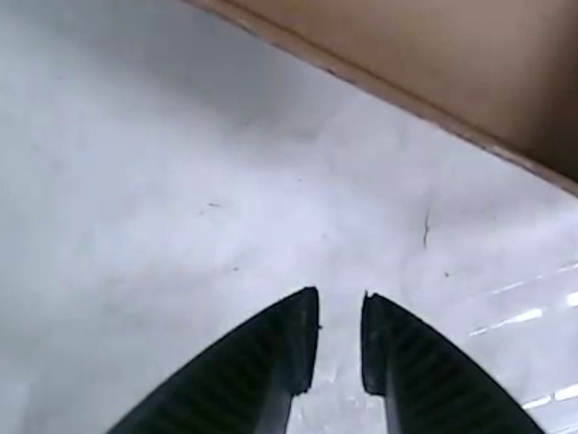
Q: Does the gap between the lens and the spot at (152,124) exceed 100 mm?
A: yes
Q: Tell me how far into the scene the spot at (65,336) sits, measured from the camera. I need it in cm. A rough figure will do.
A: Maybe 20 cm.
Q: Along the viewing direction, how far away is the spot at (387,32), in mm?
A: I'd estimate 175 mm.
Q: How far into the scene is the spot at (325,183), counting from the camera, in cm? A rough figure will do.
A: It's roughly 18 cm from the lens.
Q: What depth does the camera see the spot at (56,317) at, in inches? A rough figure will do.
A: It's roughly 8 in from the lens.
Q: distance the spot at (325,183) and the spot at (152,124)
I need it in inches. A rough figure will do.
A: Somewhere around 2 in.
